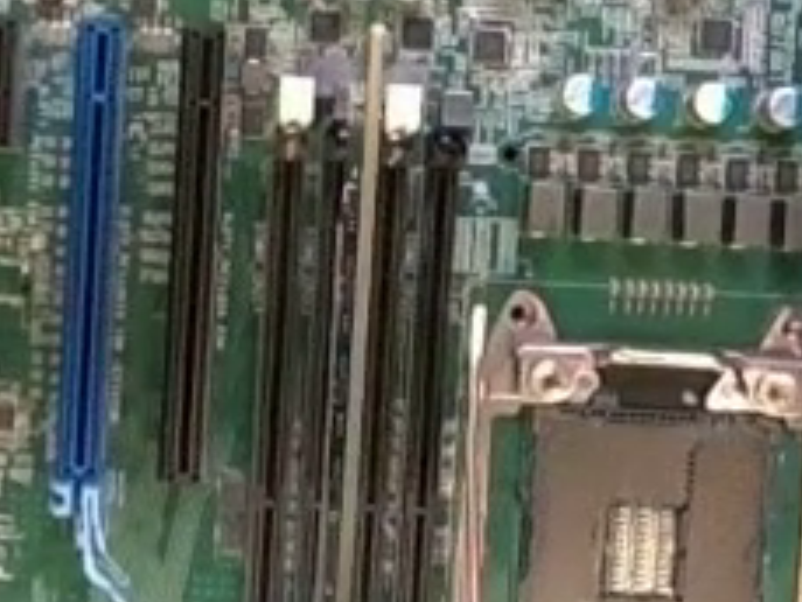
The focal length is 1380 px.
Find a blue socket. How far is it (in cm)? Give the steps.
Pixel: (96, 260)
Edge pixels: (89, 22), (89, 582)
Size in the image = 582 - 22 = 560 px
Real size ~ 10.7 cm
Distance = focal length * real size / size in the image = 1380 * 10.7 / 560 = 26.4 cm
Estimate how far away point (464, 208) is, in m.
0.278
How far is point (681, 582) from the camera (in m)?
0.281
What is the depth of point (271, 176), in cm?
27.3
